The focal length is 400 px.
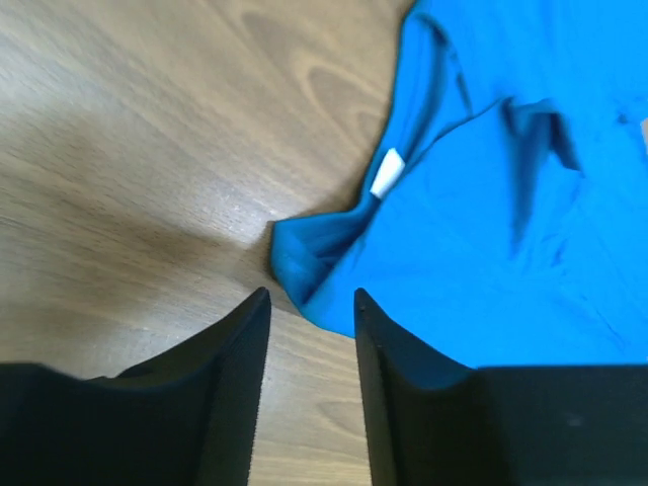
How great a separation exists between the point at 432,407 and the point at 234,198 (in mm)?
141

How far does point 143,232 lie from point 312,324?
96mm

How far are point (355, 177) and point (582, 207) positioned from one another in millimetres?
247

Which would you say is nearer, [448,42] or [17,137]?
[17,137]

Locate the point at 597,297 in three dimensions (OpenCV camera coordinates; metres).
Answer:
(0.276, 0.050, 0.399)

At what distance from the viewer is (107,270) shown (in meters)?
0.148

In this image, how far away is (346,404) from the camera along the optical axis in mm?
235

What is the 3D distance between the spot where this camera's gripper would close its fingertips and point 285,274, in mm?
37

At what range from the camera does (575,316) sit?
37.7 centimetres

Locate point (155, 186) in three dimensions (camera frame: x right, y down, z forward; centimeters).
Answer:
(-6.6, -2.3, 15.1)

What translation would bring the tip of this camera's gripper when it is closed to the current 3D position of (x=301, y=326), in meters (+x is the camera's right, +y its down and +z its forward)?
(-0.007, 0.022, 0.055)

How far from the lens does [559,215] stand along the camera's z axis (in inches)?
12.43

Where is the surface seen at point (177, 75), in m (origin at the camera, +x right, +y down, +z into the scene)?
(-0.056, -0.065, 0.148)

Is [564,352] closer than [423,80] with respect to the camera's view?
No

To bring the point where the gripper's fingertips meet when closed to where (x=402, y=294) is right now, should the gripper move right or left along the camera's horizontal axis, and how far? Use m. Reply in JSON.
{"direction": "right", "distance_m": 0.051}

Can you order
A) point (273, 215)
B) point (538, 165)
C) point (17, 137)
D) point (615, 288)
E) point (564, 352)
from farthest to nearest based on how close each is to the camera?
1. point (615, 288)
2. point (564, 352)
3. point (538, 165)
4. point (273, 215)
5. point (17, 137)

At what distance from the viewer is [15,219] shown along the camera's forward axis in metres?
0.129

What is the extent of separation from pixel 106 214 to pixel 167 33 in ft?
0.228

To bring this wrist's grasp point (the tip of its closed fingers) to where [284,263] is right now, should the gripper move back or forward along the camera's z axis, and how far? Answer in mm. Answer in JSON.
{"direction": "forward", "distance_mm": 33}

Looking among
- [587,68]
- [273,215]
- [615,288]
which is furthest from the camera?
[615,288]

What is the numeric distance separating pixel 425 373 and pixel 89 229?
128mm

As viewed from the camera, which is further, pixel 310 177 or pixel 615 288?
pixel 615 288

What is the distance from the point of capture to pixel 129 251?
0.151 meters

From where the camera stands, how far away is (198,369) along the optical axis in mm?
75

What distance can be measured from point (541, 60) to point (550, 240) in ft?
0.446

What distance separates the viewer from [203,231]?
0.543ft

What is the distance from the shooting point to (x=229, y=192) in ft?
0.553
